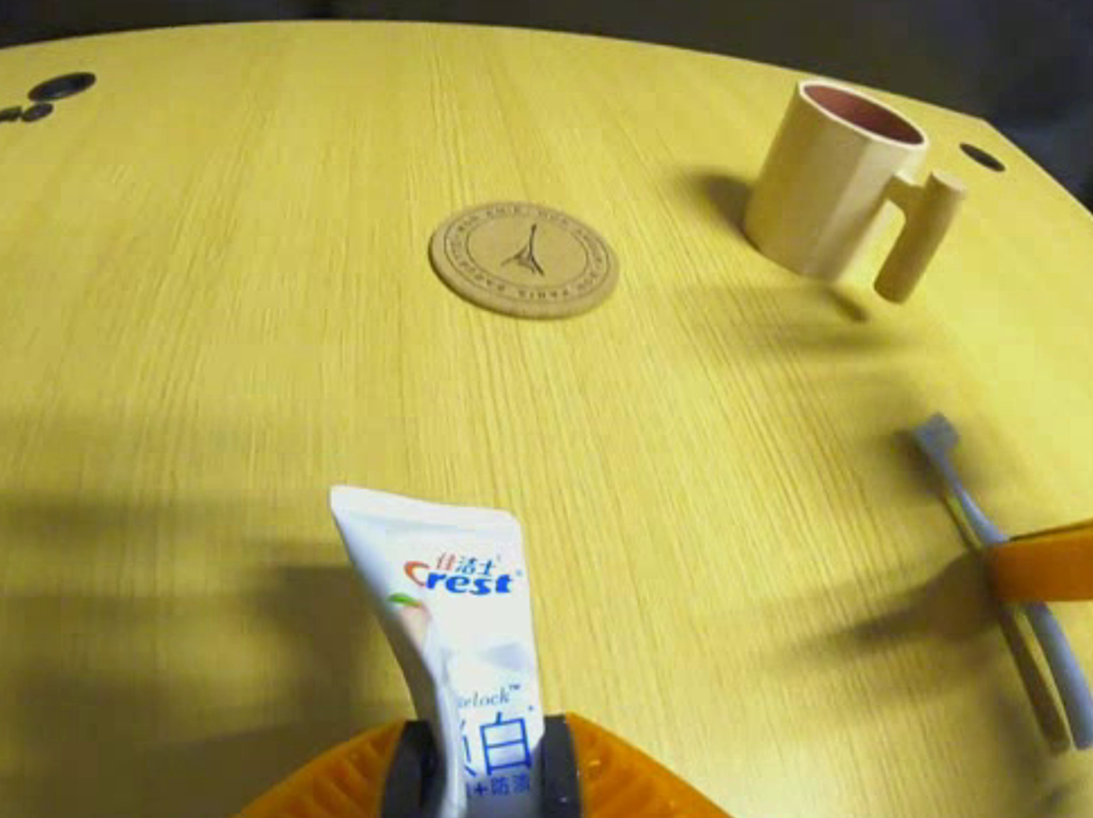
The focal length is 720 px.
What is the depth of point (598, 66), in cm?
52.5
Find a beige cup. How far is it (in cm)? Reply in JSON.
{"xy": [839, 176], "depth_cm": 31.8}
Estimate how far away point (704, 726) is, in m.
0.20
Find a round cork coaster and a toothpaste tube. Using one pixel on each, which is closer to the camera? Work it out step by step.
Round cork coaster: at (519, 255), depth ≈ 33.5 cm
Toothpaste tube: at (438, 553), depth ≈ 14.1 cm
Comparison: 14.1 < 33.5
Closer to the camera: toothpaste tube
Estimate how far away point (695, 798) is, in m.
0.10
